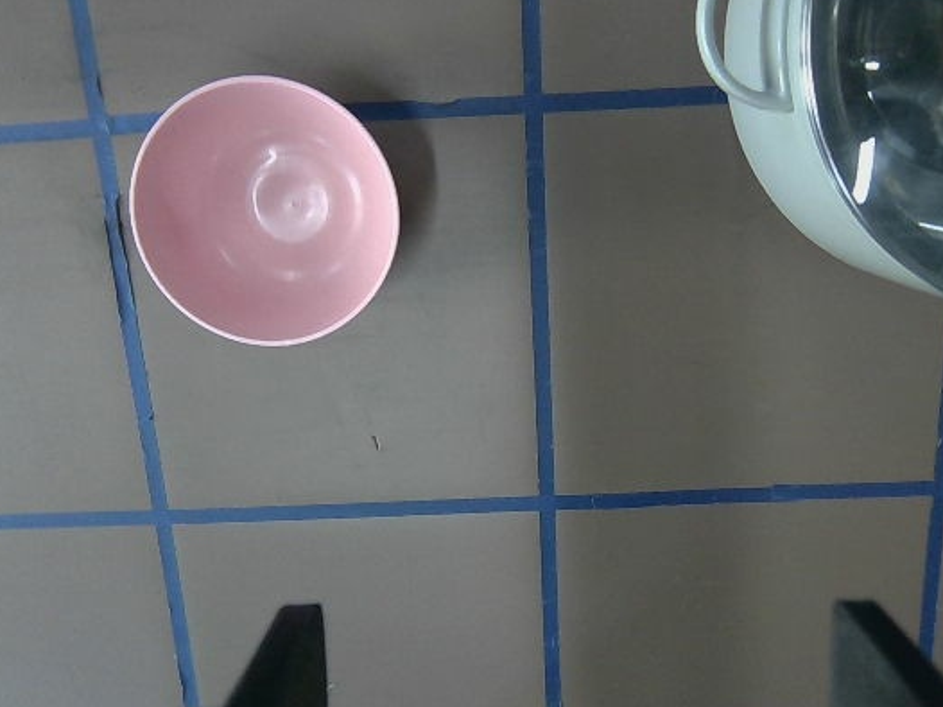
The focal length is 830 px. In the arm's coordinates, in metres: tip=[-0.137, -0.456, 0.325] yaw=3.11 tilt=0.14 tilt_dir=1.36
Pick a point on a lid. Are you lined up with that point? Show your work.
Lid: at (940, 52)
Where the gripper would land: (543, 290)
Gap right in the image ≈ 0.186 m
Gap up in the image ≈ 0.124 m
Image right, in the arm's axes = (cos(yaw), sin(yaw)) = (cos(3.11), sin(3.11)) = (-1.000, 0.032)
Image up, in the arm's axes = (-sin(yaw), cos(yaw)) = (-0.032, -1.000)
Move = gap right * image right + gap up * image up = 0.186 * (-1.000, 0.032) + 0.124 * (-0.032, -1.000) = (-0.190, -0.118) m
Goal = tip + move = (-0.137, -0.456) + (-0.190, -0.118) = (-0.327, -0.574) m
Length of the move = sqrt((-0.190)^2 + (-0.118)^2) = 0.224 m
Lined up (within 0.02 m)? 0.224 >= 0.02, so no
